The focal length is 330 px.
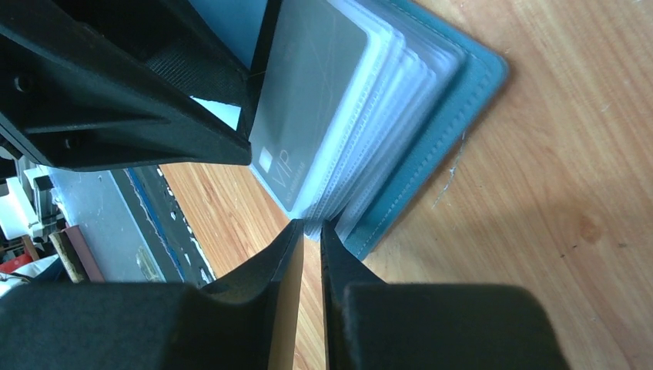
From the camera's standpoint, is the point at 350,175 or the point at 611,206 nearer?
the point at 611,206

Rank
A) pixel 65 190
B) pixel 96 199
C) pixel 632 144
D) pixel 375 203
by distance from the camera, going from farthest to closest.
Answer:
pixel 65 190 → pixel 96 199 → pixel 375 203 → pixel 632 144

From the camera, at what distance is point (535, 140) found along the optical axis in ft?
0.326

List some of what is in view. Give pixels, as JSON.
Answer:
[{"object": "clear pocket leaves", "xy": [362, 139]}]

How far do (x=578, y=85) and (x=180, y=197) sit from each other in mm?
274

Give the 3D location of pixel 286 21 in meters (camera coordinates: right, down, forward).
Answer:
(-0.014, -0.060, 0.124)

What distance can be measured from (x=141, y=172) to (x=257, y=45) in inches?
9.50

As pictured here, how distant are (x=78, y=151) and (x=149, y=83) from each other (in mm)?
54

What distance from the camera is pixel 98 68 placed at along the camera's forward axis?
0.338 feet

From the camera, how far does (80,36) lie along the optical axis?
0.330ft

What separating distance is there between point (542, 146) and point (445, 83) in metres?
0.035

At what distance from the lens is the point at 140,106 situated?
119 millimetres

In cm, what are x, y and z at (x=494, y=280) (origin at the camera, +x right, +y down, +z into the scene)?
(6.3, 3.6, 12.2)

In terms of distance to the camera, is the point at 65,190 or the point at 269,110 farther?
the point at 65,190

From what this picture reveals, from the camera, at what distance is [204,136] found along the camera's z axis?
0.428 feet

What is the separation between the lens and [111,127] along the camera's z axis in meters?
0.132

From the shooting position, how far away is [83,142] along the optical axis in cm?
13.8

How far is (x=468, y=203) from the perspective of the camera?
0.119 m
